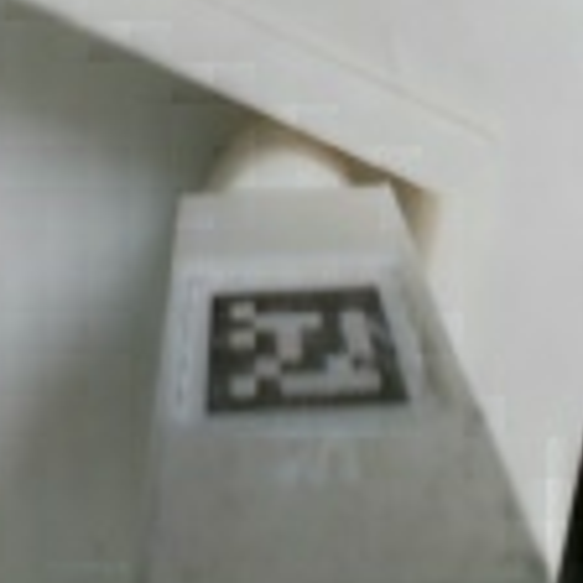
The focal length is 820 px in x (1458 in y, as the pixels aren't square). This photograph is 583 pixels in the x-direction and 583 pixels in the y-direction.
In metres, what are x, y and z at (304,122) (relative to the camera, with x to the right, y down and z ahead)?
(0.002, -0.014, 0.118)

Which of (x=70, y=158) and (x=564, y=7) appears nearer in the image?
(x=564, y=7)

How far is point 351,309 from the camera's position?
0.294ft

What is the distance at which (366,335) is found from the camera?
86mm

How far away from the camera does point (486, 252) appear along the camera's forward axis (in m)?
0.120

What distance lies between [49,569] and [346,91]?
0.081 m

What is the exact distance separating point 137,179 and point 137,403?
2.4 centimetres

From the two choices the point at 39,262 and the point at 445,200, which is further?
the point at 39,262

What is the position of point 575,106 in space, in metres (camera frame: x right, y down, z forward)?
(0.040, -0.015, 0.117)

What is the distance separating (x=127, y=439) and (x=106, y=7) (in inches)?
2.11

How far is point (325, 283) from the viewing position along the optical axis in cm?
9.4

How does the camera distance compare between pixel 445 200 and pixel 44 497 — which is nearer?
pixel 445 200

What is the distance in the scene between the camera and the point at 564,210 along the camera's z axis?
11.9 centimetres

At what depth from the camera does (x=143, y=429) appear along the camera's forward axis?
6.03 inches

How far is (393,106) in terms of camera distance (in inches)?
4.63

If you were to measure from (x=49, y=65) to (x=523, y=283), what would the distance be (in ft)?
0.271

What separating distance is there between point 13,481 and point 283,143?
0.069m

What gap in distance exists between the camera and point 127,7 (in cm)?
11.6

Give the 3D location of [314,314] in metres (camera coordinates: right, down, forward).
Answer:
(0.003, 0.001, 0.089)

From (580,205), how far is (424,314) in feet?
0.136

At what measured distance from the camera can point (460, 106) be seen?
11.8cm
